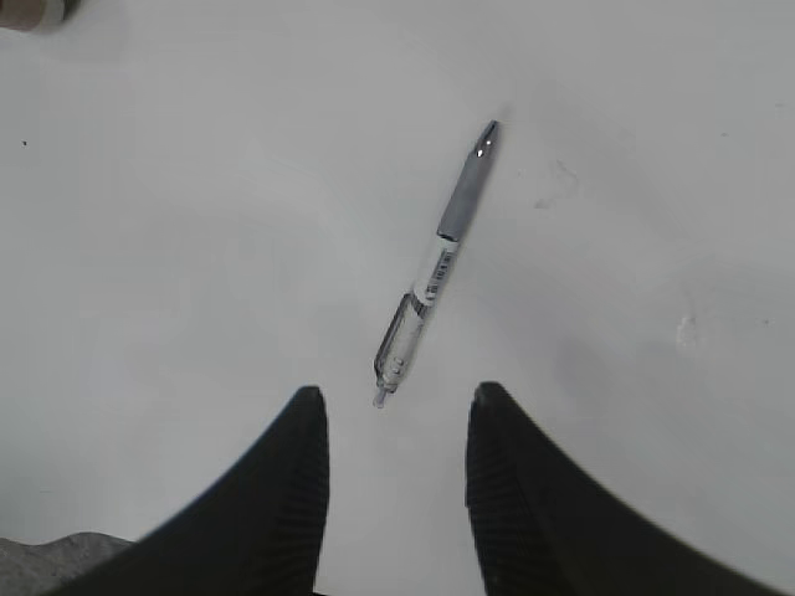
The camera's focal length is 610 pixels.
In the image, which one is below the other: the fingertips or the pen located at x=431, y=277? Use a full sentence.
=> In the image, the fingertips are below the pen located at x=431, y=277.
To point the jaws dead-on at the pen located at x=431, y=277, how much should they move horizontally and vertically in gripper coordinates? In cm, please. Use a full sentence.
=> To line the gripper up with the pen located at x=431, y=277 in its own frame, it should move 2.1 centimeters to the right and 4.8 centimeters down.
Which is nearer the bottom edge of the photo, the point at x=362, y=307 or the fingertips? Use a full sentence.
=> The fingertips are closer to the bottom edge than the point at x=362, y=307.
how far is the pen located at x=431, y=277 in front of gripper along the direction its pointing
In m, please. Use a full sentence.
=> The fingertips would come level with the pen located at x=431, y=277 after a forward move of 0.163 meters.
